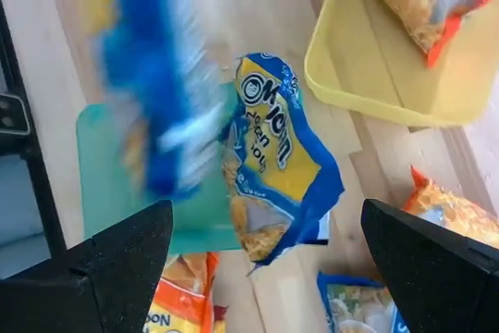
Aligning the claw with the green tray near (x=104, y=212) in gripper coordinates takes 15.7 centimetres to the left and 9.9 centimetres down.
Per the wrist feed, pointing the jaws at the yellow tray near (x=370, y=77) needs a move up.
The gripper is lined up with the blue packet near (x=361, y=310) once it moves 8.4 centimetres to the right and 13.9 centimetres down.
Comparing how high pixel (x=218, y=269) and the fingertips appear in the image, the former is lower.
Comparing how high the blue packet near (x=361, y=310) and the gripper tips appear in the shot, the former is lower.
